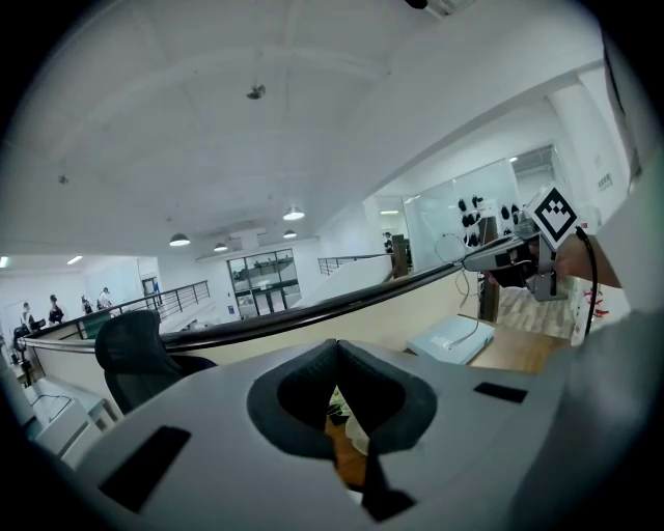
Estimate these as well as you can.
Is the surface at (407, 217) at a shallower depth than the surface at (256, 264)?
yes
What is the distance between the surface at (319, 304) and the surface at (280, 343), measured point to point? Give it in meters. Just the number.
0.20
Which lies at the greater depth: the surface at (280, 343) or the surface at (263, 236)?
surface at (263, 236)
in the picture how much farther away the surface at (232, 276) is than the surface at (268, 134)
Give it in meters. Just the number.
3.53
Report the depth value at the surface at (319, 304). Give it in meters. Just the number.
0.58
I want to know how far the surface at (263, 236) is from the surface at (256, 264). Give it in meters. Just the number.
1.20
